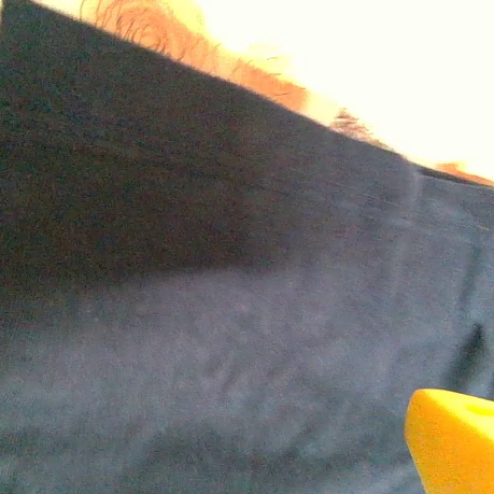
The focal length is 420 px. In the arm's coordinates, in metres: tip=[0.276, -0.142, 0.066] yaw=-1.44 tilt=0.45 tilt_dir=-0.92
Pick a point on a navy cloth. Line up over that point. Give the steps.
Navy cloth: pixel (196, 295)
Going straight down, the gripper lands at: (160, 362)
Error right in the picture: about 0.013 m
Error up in the picture: about 0.016 m
Picture right, in the arm's axes = (cos(yaw), sin(yaw)) = (cos(-1.44), sin(-1.44)) = (0.130, -0.991)
Picture up, in the arm's axes = (-sin(yaw), cos(yaw)) = (0.991, 0.130)
Move = error right * picture right + error up * picture up = 0.013 * (0.130, -0.991) + 0.016 * (0.991, 0.130) = (0.018, -0.011) m
New position = tip + move = (0.276, -0.142) + (0.018, -0.011) = (0.294, -0.153) m
Length of the move = sqrt(0.018^2 + (-0.011)^2) = 0.021 m
Lined up to begin with (within 0.02 m)? 0.021 >= 0.02, so no
